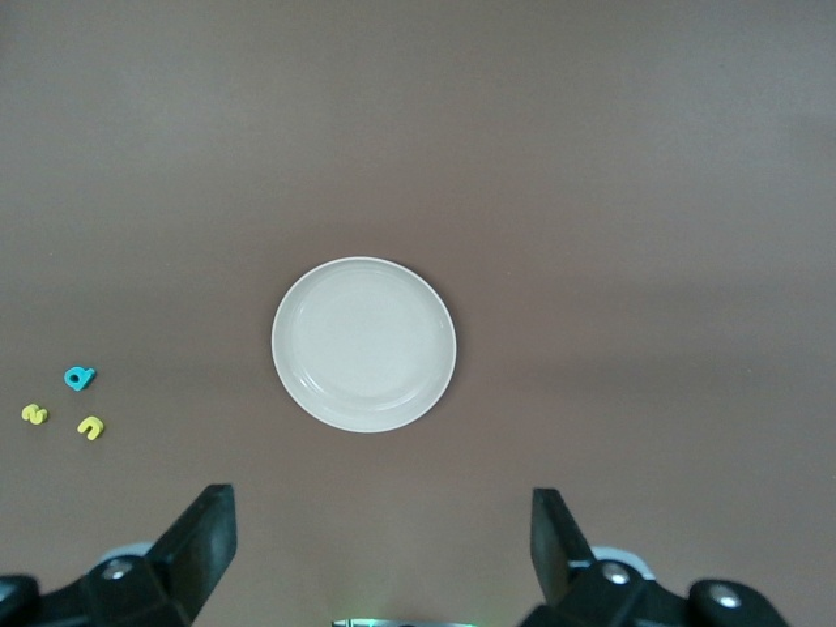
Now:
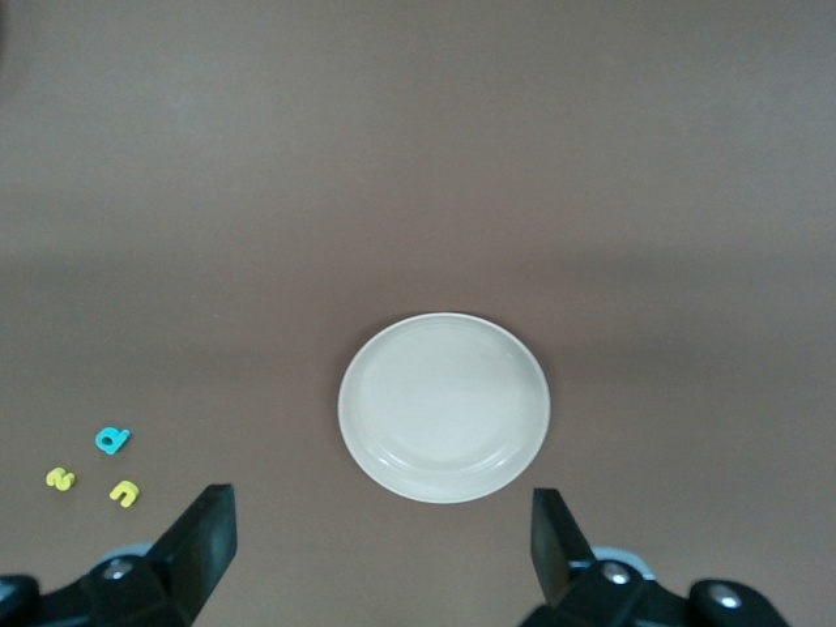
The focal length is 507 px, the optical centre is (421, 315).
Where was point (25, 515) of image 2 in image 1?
[3, 447]
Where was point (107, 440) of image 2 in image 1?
[75, 378]
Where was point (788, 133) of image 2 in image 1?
[653, 102]
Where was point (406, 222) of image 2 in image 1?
[328, 181]
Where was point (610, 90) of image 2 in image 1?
[498, 65]
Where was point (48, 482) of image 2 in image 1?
[24, 417]
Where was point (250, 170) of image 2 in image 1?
[194, 136]
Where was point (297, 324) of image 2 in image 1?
[237, 272]
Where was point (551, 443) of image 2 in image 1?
[464, 381]
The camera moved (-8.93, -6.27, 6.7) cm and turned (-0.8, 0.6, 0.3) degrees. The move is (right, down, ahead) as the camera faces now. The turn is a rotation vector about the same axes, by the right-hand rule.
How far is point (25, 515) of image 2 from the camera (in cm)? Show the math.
In image 1: (3, 447)
Lens distortion: small
With the camera's turn undone = (3, 447) rotated by (0.8, -0.6, -0.3) degrees = (-4, 443)
Disparity in y = 443 - 515 = -72 px
Pixels from centre = 443 - 315 = 128 px
Depth = (focal length × move down - pixels from centre × move ahead) / disparity = (507 × (-6.27) - 128 × 6.7) / (-72) = (-3178.89 - 857.6) / (-72) = -4036.49 / (-72) = 56.1 cm
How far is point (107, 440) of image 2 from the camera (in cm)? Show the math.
In image 1: (75, 378)
Lens distortion: small
With the camera's turn undone = (75, 378) rotated by (0.8, -0.6, -0.3) degrees = (68, 373)
Disparity in y = 373 - 440 = -67 px
Pixels from centre = 373 - 315 = 58 px
Depth = (focal length × move down - pixels from centre × move ahead) / disparity = (507 × (-6.27) - 58 × 6.7) / (-67) = (-3178.89 - 388.6) / (-67) = -3567.49 / (-67) = 53.2 cm
